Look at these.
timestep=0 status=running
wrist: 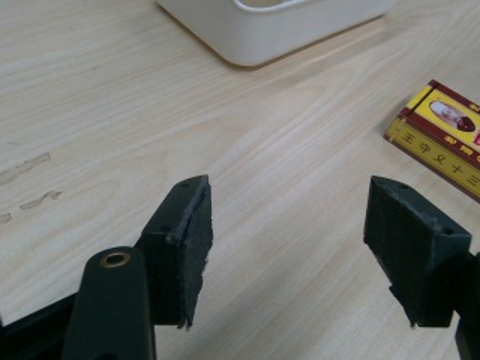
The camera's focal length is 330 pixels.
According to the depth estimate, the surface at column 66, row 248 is 15.7 centimetres from the camera.
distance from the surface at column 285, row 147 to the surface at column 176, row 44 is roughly 12.6 centimetres
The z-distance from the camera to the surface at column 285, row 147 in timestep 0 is 20.7 centimetres.
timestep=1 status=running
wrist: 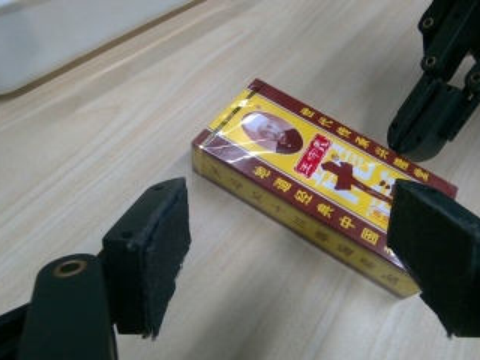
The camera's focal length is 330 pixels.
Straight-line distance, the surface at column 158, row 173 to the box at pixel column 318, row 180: 8.1 centimetres.
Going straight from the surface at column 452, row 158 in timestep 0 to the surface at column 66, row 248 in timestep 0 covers 22.0 centimetres.
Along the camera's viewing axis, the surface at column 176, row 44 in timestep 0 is 25.7 centimetres out.
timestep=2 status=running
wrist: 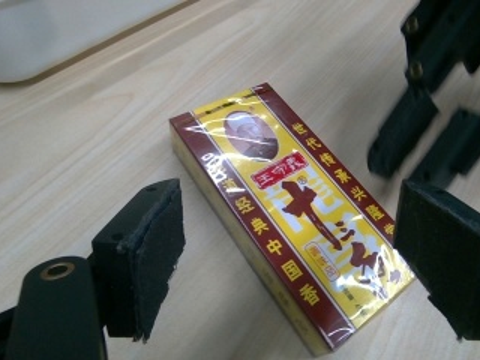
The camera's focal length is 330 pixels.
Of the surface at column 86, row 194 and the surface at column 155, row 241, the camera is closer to the surface at column 155, row 241.
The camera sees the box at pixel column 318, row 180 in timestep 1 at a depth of 14.7 centimetres.
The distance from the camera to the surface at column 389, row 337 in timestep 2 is 13.7 centimetres.
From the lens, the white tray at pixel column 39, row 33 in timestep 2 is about 17.1 centimetres away.
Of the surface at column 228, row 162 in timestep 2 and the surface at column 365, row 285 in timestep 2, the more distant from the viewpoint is the surface at column 228, row 162 in timestep 2.
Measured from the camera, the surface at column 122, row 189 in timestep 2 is 16.2 centimetres away.
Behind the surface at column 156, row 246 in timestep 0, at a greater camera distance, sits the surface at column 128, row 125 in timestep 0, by 13.4 centimetres.
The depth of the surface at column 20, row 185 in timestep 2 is 15.8 centimetres.
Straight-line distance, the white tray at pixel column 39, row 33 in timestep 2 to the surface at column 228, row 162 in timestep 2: 12.0 centimetres.
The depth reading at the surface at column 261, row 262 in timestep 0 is 16.2 centimetres.
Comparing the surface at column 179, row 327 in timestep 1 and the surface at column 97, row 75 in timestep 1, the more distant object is the surface at column 97, row 75 in timestep 1.
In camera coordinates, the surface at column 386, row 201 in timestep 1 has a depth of 14.5 centimetres.
